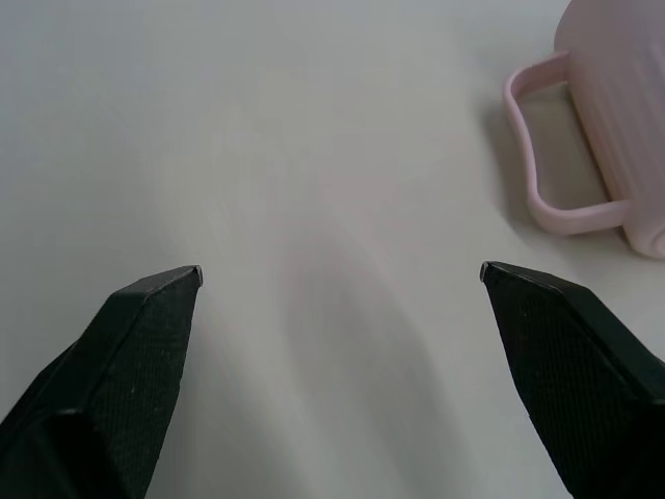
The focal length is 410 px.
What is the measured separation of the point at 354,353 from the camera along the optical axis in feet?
0.460

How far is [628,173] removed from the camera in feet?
0.505

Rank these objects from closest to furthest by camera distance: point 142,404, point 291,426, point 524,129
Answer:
point 142,404
point 291,426
point 524,129

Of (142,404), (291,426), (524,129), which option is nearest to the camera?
(142,404)

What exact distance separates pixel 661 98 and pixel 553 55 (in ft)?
0.196

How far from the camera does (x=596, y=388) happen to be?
2.38 inches

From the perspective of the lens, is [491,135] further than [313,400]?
Yes

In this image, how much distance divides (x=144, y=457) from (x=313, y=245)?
10.2cm

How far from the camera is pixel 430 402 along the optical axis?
13.2 cm

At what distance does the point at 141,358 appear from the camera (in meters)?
0.068

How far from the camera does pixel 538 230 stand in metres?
0.172

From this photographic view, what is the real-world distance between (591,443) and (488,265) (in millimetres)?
47

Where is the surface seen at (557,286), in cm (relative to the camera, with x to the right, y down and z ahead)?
(4.1, 0.7, 7.3)

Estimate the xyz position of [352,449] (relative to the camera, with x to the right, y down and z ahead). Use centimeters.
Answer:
(0.9, 6.2, 12.6)

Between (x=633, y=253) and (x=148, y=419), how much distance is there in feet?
0.621

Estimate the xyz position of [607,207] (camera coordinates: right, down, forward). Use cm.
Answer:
(10.9, -1.5, 15.7)

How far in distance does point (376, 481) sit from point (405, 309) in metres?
0.056

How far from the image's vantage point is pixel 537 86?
0.194m

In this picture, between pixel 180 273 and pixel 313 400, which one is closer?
pixel 180 273

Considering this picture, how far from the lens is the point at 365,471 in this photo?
0.124 m

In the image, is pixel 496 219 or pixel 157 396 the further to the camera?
pixel 496 219

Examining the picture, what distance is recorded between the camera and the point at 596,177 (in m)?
0.180
